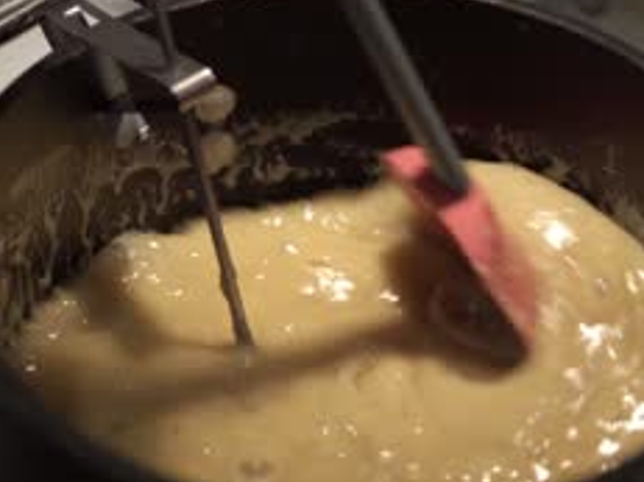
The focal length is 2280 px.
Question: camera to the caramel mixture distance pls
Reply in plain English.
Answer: Roughly 0.601 m.

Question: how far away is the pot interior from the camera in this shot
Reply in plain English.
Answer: Roughly 0.656 m from the viewpoint.

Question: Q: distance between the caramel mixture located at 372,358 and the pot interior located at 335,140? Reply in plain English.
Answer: My estimate is 0.080 m.

